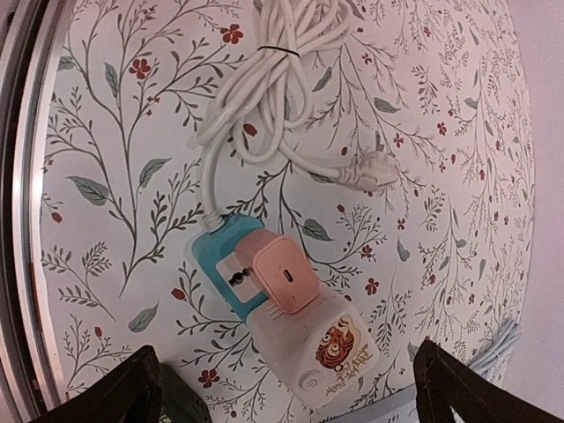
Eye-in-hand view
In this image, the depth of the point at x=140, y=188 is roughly 19.1 centimetres.
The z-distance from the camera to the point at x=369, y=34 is 26.4 centimetres.
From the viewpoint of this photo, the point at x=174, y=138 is 19.9 centimetres away.
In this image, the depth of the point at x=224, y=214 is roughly 21.6 centimetres.
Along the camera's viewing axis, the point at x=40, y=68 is 15.5 centimetres out.
